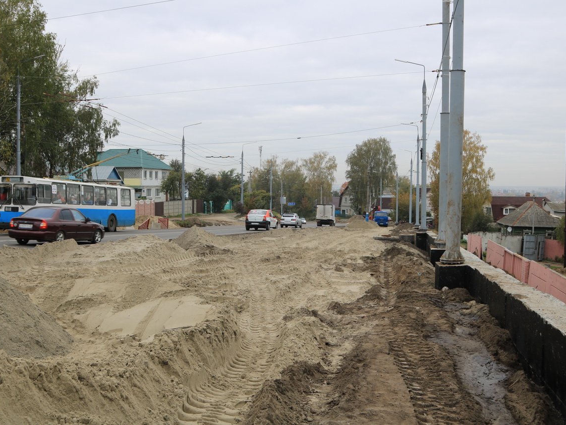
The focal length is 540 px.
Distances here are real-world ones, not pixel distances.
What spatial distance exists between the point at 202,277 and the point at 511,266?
372 inches

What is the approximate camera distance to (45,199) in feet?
85.6

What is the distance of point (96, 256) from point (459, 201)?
9282mm

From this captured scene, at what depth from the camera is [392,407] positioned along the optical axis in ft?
16.0

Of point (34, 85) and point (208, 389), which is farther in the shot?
point (34, 85)

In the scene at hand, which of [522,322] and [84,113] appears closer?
[522,322]

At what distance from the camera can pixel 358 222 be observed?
4927 cm

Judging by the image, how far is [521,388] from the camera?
5603mm

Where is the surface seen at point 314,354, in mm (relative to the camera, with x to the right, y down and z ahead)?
(400, 1788, 6770)

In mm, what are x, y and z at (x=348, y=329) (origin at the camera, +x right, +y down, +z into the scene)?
(1027, 1821, 8432)

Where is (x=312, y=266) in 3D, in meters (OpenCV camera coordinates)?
(0.90, 1.61, 16.17)

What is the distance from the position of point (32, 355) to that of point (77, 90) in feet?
143

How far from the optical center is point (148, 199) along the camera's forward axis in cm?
6740

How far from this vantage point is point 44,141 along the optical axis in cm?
4071

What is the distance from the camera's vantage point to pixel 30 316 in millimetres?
6372

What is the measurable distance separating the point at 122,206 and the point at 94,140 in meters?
14.5

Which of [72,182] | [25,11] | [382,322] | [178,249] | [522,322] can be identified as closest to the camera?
[522,322]

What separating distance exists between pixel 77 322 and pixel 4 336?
8.48 ft

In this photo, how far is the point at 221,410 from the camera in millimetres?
4987

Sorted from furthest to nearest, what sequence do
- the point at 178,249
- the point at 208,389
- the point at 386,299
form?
the point at 178,249 → the point at 386,299 → the point at 208,389

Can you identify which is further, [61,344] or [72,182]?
[72,182]

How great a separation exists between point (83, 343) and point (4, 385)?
10.2 feet

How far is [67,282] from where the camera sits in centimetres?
1064
